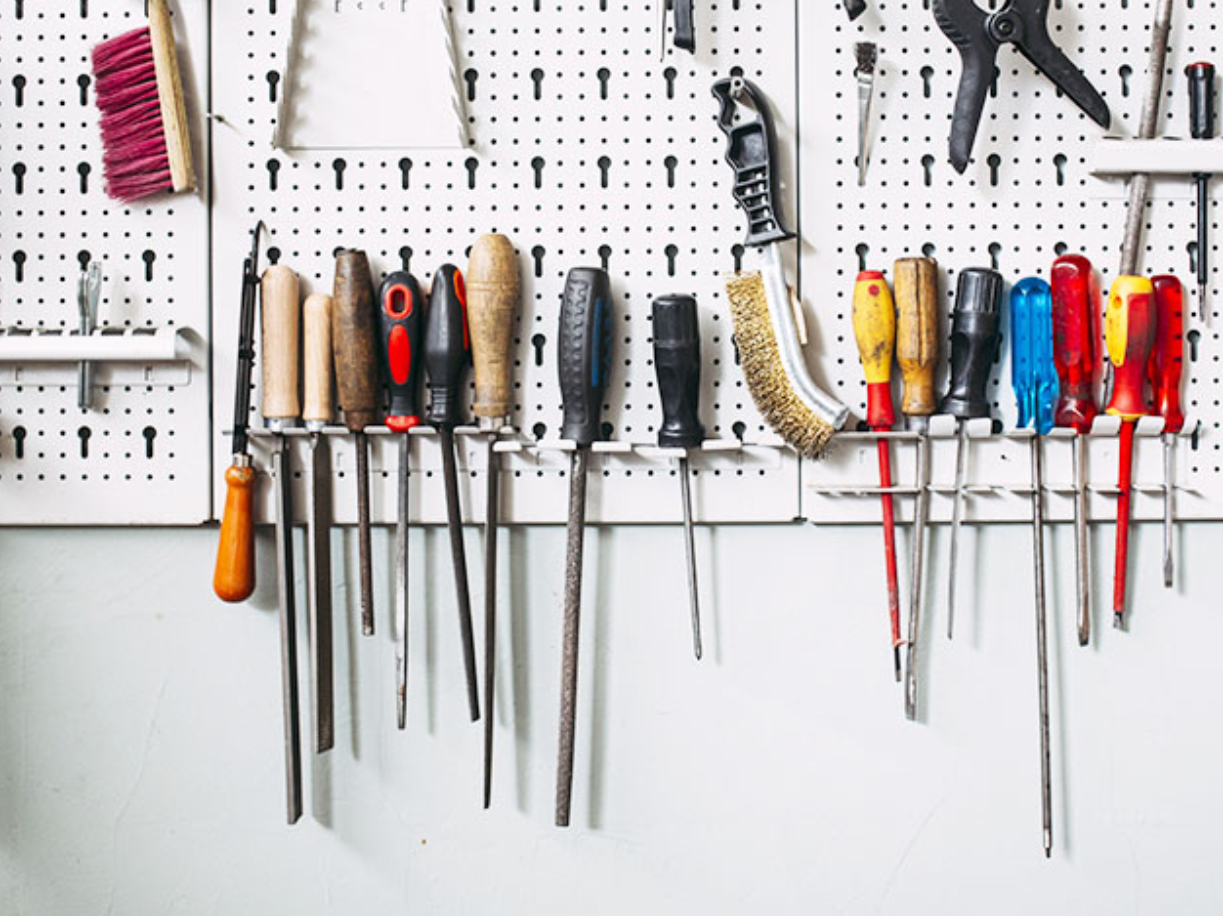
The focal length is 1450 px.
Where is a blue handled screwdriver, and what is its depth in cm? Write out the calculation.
Location: (1042, 422)
Opposite edges: (1030, 278), (1050, 856)
Size in pixels = √((1050 - 1030)² + (856 - 278)²) = 578 px
True size ≈ 34.0 cm
Distance from the camera = focal length × true size / size in pixels = 1450 × 34.0 / 578 = 85.3 cm
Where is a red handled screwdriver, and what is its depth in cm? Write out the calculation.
Location: (1077, 395)
Opposite edges: (1073, 254), (1085, 645)
Size in pixels = √((1085 - 1073)² + (645 - 254)²) = 391 px
True size ≈ 23.0 cm
Distance from the camera = focal length × true size / size in pixels = 1450 × 23.0 / 391 = 85.3 cm
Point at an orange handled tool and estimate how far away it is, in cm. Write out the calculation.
Location: (880, 415)
Opposite edges: (868, 270), (899, 680)
Size in pixels = √((899 - 868)² + (680 - 270)²) = 411 px
True size ≈ 24.0 cm
Distance from the camera = focal length × true size / size in pixels = 1450 × 24.0 / 411 = 84.7 cm
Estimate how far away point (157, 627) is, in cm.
89.5
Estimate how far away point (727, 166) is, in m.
0.87
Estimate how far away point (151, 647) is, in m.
0.89
